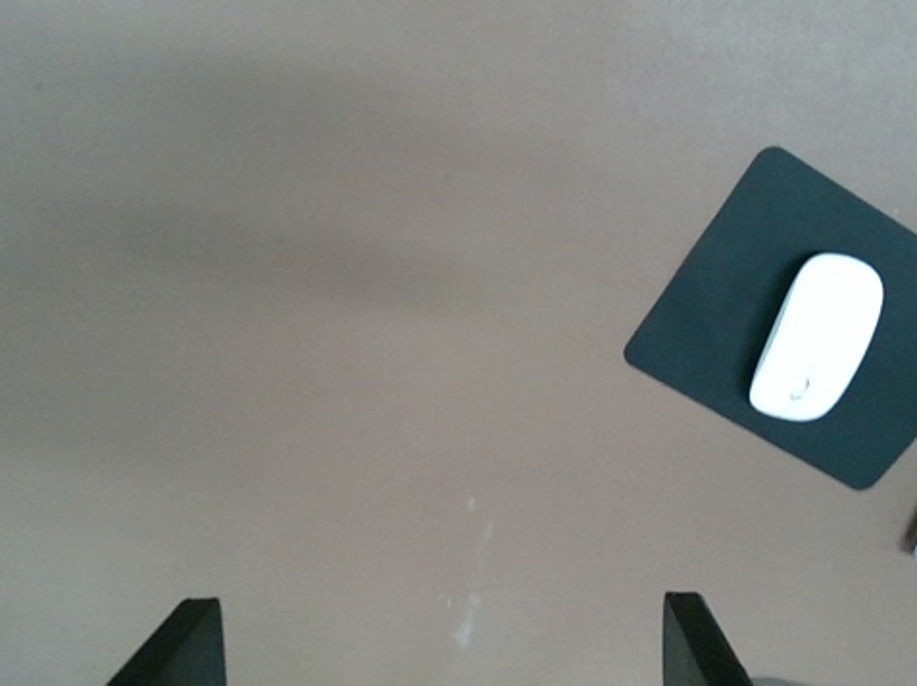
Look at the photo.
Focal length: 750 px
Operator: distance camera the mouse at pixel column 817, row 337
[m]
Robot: roughly 0.457 meters
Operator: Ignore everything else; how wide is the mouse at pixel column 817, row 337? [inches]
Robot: roughly 2.4 inches
